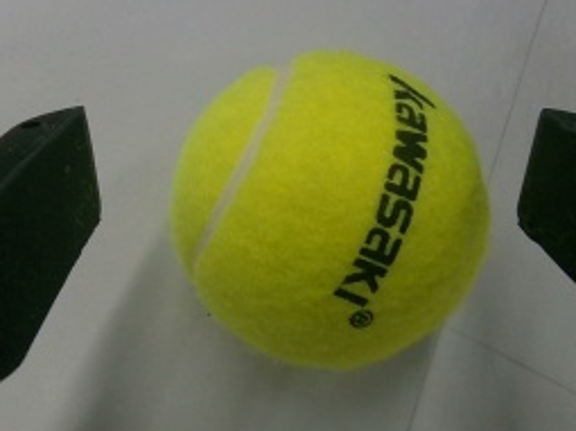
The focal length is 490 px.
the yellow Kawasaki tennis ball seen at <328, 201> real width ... 2 in.
